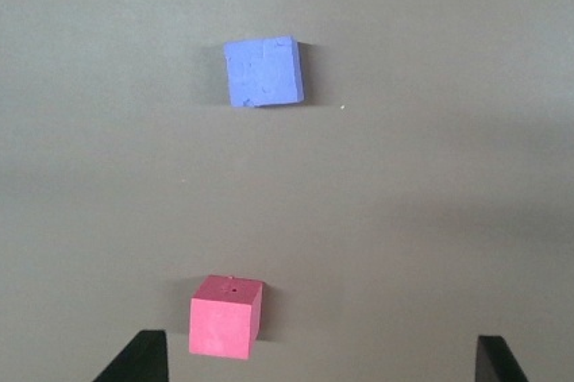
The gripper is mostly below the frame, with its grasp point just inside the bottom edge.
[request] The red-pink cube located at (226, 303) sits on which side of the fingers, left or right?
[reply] Left.
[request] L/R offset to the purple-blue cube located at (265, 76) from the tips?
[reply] 7.2 centimeters to the left.
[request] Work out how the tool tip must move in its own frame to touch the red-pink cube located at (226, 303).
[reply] 11.7 centimeters to the left, 10.2 centimeters down, 33.9 centimeters forward.
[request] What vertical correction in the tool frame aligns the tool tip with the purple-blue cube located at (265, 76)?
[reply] 11.6 centimeters up.
